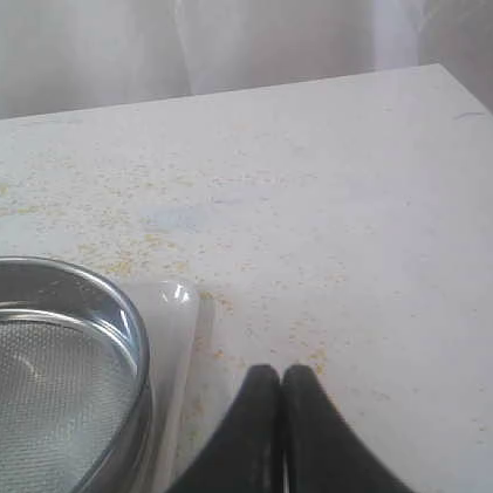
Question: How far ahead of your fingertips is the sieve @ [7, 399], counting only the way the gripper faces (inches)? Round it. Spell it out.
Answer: seven inches

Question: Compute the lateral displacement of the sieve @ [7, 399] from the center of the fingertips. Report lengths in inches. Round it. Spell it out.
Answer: six inches left

